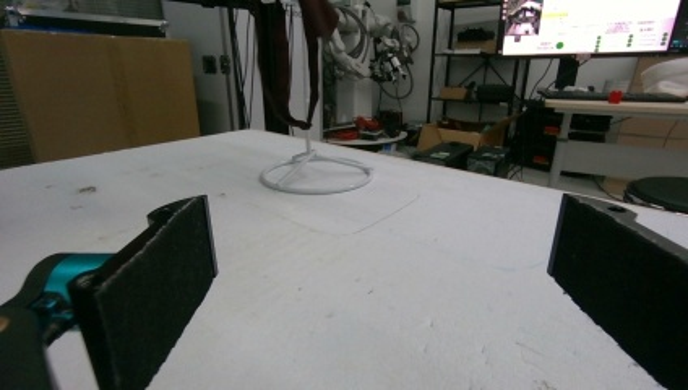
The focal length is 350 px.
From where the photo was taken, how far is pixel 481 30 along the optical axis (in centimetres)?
280.5

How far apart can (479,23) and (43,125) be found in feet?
9.915

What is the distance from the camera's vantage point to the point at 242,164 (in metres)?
0.488

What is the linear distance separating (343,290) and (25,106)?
170.7 centimetres

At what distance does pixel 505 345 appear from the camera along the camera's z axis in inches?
7.00

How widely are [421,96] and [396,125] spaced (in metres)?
0.382

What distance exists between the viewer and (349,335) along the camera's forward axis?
0.186 meters

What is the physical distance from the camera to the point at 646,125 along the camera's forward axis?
6.257 ft

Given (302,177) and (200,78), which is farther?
(200,78)

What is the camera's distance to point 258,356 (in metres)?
0.172

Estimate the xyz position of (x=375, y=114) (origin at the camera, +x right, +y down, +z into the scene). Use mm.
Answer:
(318, -795, 3454)

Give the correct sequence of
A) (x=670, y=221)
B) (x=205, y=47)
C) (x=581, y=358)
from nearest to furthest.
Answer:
(x=581, y=358), (x=670, y=221), (x=205, y=47)

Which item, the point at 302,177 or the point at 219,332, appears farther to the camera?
the point at 302,177

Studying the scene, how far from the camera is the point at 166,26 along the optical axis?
218.8 centimetres

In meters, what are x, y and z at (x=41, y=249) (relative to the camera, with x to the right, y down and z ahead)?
(-0.234, 0.042, 0.271)

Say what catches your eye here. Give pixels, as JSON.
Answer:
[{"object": "hanging hair tie", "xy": [294, 56]}]

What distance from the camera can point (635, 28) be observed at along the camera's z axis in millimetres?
1317

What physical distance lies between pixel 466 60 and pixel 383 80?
77.4cm
